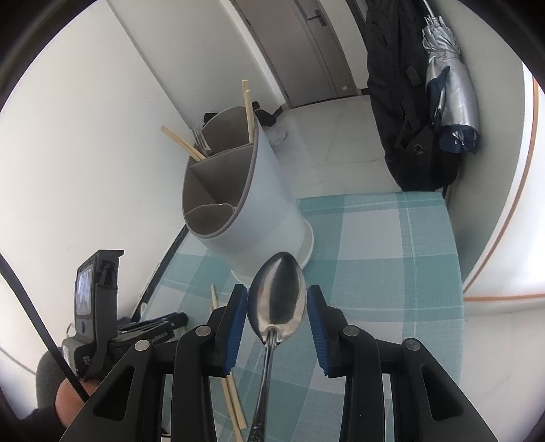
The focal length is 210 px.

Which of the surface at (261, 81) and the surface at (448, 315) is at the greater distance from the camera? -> Probably the surface at (261, 81).
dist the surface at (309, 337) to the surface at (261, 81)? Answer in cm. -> That's roughly 247.8 cm.
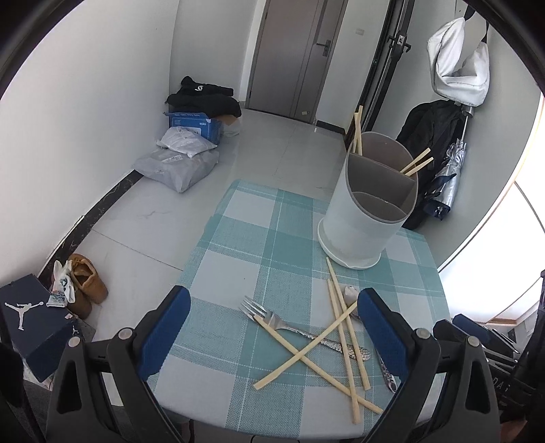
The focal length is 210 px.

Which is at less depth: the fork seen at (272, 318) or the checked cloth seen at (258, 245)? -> The fork sits closer.
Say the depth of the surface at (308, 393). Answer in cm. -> The depth is 17.1 cm.
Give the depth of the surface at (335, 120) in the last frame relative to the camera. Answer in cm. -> It's 217.5 cm away.
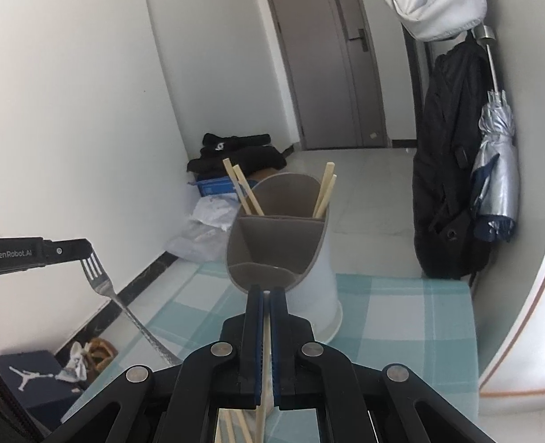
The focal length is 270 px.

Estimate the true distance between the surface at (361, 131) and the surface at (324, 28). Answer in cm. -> ~102.7 cm
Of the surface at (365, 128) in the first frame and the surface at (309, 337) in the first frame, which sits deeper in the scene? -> I'd go with the surface at (365, 128) in the first frame.
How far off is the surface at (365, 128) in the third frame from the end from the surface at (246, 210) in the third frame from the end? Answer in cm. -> Estimated: 146.8 cm.
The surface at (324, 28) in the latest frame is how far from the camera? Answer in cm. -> Maybe 196.7 cm.
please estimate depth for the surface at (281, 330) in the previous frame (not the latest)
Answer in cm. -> About 22.0 cm from the camera.
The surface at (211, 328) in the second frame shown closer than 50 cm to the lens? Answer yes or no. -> Yes.
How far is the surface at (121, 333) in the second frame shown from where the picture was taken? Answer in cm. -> That's 6.1 cm.
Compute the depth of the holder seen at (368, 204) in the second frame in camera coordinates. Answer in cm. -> 24.2 cm.
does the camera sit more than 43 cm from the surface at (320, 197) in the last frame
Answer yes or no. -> No.
